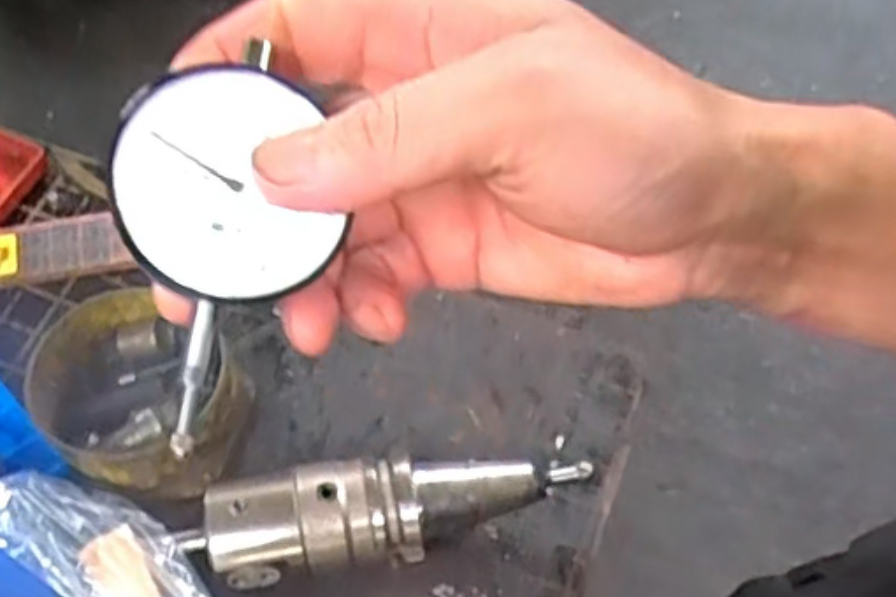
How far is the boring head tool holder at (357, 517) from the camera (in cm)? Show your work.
Opposite edges: (170, 541), (595, 471)
True size ≈ 24.1 cm
Size in pixels = √((595 − 170)² + (541 − 471)²) = 431 px
Focal length ≈ 980 px
Depth = focal length × true size / size in pixels = 980 × 24.1 / 431 = 54.8 cm
